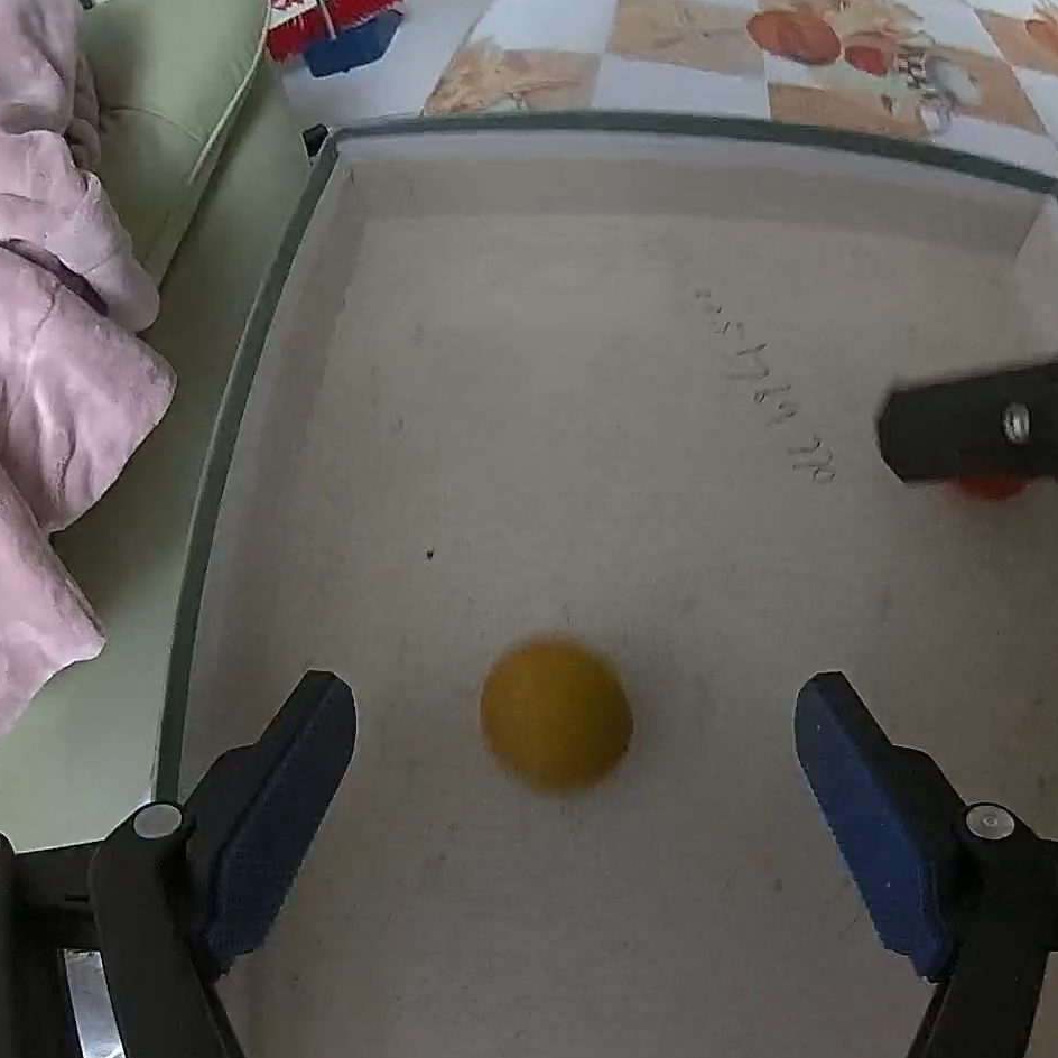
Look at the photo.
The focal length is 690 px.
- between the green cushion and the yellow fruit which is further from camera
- The green cushion, it's more distant.
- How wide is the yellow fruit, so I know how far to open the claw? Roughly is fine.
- That'd be about 1 inch.
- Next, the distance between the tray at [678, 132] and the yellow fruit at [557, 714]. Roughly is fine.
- Somewhere around 6 inches.
